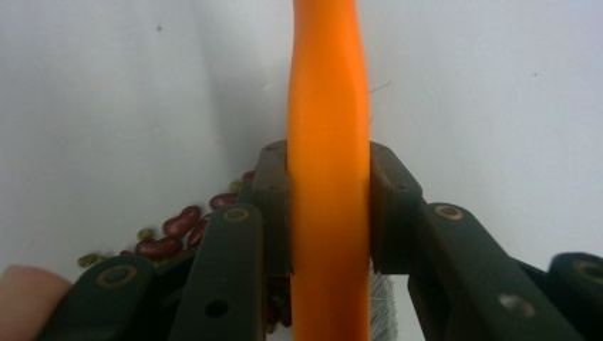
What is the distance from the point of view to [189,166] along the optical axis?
125 millimetres

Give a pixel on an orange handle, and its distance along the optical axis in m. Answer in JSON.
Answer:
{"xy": [329, 107], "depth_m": 0.074}

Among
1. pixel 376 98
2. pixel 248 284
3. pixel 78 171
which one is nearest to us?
pixel 248 284

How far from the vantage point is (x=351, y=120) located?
0.244 ft

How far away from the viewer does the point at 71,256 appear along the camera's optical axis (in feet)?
0.367

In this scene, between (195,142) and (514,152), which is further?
(514,152)

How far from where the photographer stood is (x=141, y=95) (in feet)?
0.395

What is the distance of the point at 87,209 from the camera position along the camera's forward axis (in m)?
0.114

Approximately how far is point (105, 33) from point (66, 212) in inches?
2.71

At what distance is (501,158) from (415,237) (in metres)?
0.141

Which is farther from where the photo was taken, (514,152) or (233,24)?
(514,152)

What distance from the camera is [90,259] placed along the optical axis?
113mm

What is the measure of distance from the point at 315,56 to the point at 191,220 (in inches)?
3.26

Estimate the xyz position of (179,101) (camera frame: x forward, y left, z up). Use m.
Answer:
(0.125, 0.049, 0.028)

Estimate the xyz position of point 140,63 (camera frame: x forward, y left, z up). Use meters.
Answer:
(0.121, 0.063, 0.042)

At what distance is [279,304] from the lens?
0.123m

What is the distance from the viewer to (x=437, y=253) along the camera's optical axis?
0.061 metres

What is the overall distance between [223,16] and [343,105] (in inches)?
3.45
